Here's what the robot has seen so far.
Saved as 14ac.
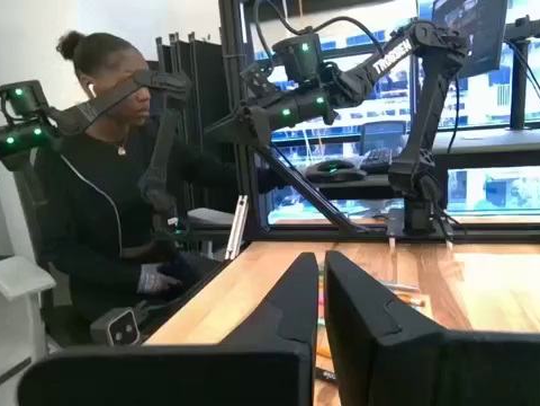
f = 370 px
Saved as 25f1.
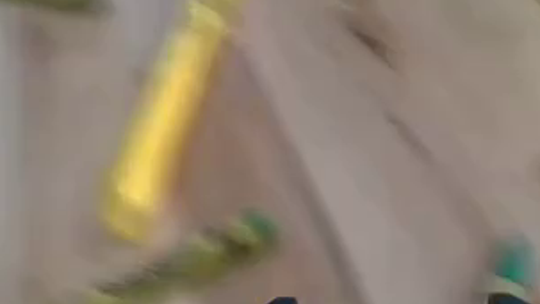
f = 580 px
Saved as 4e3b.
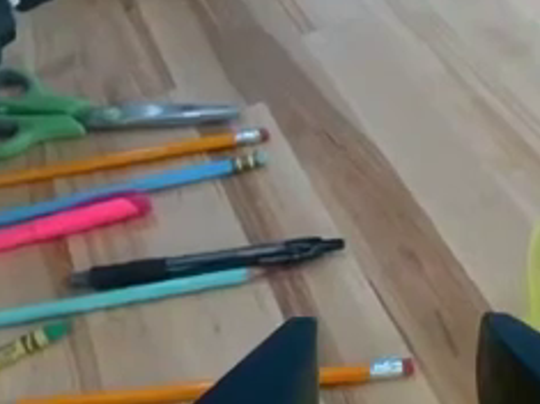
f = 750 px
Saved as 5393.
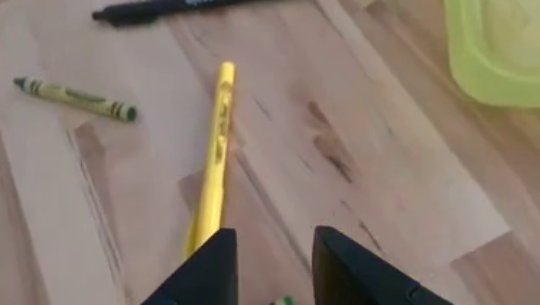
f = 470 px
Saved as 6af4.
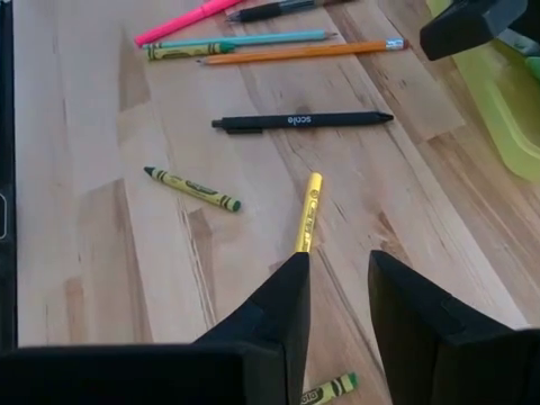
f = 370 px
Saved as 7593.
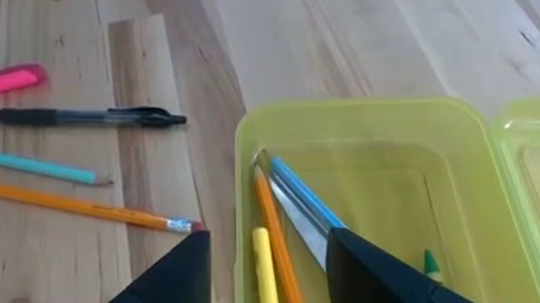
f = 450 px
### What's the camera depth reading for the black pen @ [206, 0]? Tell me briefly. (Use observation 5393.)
Its depth is about 28.5 cm.

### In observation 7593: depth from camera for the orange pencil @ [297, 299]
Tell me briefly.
Approximately 23.5 cm.

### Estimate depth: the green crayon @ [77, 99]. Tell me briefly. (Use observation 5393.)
It's roughly 27.2 cm from the lens.

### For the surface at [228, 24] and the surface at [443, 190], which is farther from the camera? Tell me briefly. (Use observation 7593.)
I think the surface at [228, 24].

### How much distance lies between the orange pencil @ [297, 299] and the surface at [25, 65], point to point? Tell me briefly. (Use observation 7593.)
That's roughly 24.9 cm.

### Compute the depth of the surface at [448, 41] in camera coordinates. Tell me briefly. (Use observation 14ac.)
Looks like 66.1 cm.

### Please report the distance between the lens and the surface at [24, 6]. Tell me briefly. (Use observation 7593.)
About 35.7 cm from the camera.

